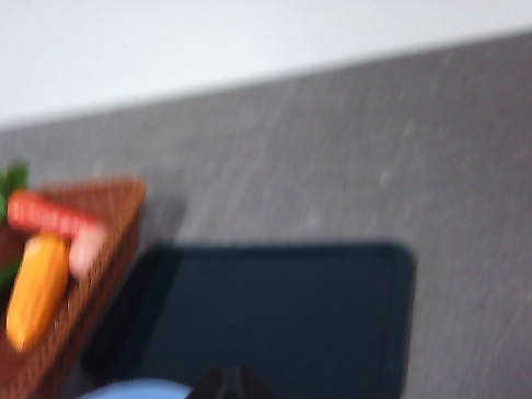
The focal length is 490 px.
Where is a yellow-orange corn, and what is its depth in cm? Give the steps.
Location: (42, 278)
Edge pixels: (14, 287), (59, 300)
Size in pixels = sqrt((59 - 14)^2 + (300 - 287)^2) = 47 px
Physical size ≈ 4.3 cm
Depth = focal length * physical size / size in pixels = 490 * 4.3 / 47 = 44.8 cm
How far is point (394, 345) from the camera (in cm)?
35.5
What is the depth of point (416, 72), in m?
0.620
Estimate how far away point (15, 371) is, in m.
0.451
